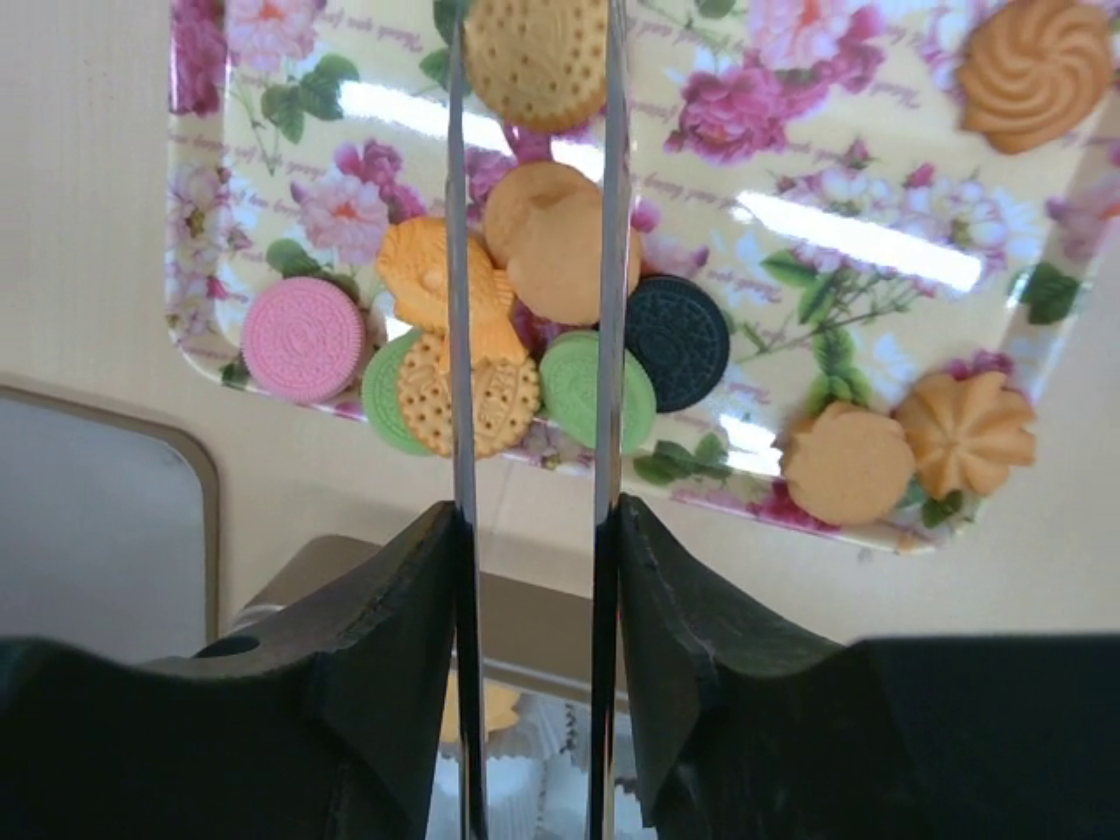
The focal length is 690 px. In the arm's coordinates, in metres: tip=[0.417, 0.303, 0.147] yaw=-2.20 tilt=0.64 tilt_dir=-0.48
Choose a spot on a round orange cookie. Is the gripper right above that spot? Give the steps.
Round orange cookie: at (553, 266)
Spot straight below the gripper: (577, 417)
Error right in the image ≈ -0.005 m
Error up in the image ≈ 0.051 m
Image right, in the arm's axes = (cos(yaw), sin(yaw)) = (cos(-2.20), sin(-2.20)) = (-0.589, -0.808)
Image up, in the arm's axes = (-sin(yaw), cos(yaw)) = (0.808, -0.589)
Move = error right * image right + error up * image up = -0.005 * (-0.589, -0.808) + 0.051 * (0.808, -0.589) = (0.044, -0.026) m
New position = tip + move = (0.417, 0.303) + (0.044, -0.026) = (0.461, 0.277) m
Distance to move = sqrt(0.044^2 + (-0.026)^2) = 0.051 m
Lined up (within 0.02 m)? 0.051 >= 0.02, so no
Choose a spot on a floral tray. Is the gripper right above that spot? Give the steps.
Floral tray: at (872, 252)
Spot straight below the gripper: (577, 417)
Error right in the image ≈ 0.097 m
Error up in the image ≈ 0.054 m
Image right, in the arm's axes = (cos(yaw), sin(yaw)) = (cos(-2.20), sin(-2.20)) = (-0.589, -0.808)
Image up, in the arm's axes = (-sin(yaw), cos(yaw)) = (0.808, -0.589)
Move = error right * image right + error up * image up = 0.097 * (-0.589, -0.808) + 0.054 * (0.808, -0.589) = (-0.014, -0.110) m
New position = tip + move = (0.417, 0.303) + (-0.014, -0.110) = (0.403, 0.193) m
Distance to move = sqrt((-0.014)^2 + (-0.110)^2) = 0.111 m
Lined up (within 0.02 m)? 0.111 >= 0.02, so no
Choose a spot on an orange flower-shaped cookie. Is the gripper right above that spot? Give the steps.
Orange flower-shaped cookie: at (966, 436)
Spot straight below the gripper: (577, 417)
Error right in the image ≈ 0.126 m
Error up in the image ≈ -0.003 m
Image right, in the arm's axes = (cos(yaw), sin(yaw)) = (cos(-2.20), sin(-2.20)) = (-0.589, -0.808)
Image up, in the arm's axes = (-sin(yaw), cos(yaw)) = (0.808, -0.589)
Move = error right * image right + error up * image up = 0.126 * (-0.589, -0.808) + (-0.003) * (0.808, -0.589) = (-0.077, -0.100) m
New position = tip + move = (0.417, 0.303) + (-0.077, -0.100) = (0.340, 0.203) m
Distance to move = sqrt((-0.077)^2 + (-0.100)^2) = 0.126 m
Lined up (within 0.02 m)? 0.126 >= 0.02, so no
